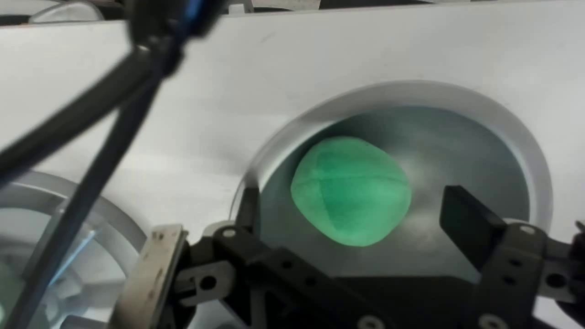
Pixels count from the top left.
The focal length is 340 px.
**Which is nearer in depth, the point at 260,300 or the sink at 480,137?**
point at 260,300

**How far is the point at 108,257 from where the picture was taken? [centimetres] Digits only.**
15.4

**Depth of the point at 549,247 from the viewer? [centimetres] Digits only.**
11.3

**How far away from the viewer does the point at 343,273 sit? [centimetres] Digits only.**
18.7

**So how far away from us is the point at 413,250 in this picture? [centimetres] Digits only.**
19.0

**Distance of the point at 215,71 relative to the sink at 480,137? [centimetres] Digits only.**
12.1

